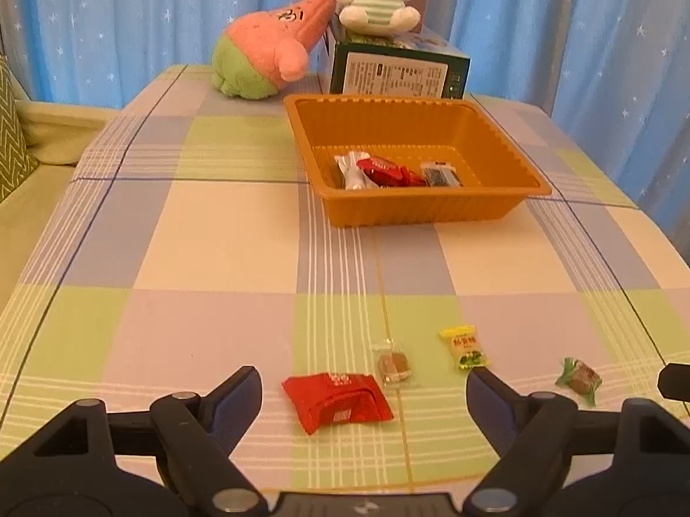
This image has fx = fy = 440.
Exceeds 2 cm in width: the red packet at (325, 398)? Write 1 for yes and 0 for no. 1
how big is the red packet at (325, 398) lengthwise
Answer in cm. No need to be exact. 6
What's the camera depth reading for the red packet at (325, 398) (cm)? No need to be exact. 28
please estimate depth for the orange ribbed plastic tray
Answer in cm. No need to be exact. 58
